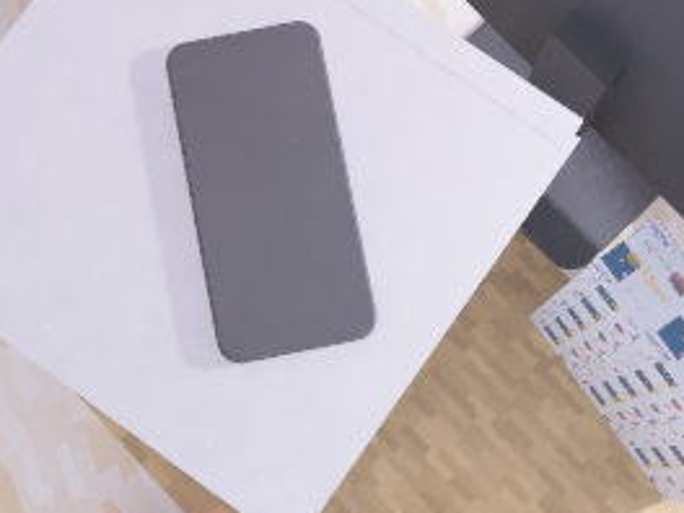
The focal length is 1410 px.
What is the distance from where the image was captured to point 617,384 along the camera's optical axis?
108.9 centimetres

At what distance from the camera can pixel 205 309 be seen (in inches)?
25.30

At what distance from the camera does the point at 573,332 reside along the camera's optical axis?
1112 mm

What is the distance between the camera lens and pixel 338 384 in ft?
2.091

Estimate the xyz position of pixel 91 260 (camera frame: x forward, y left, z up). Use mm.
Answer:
(646, 114, -2)

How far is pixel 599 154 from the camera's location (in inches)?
49.17

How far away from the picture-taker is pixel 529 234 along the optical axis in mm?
1238

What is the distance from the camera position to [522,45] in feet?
3.753

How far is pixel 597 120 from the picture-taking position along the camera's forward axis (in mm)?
1135

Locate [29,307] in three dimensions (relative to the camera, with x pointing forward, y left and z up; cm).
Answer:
(64.3, 14.2, -2.3)
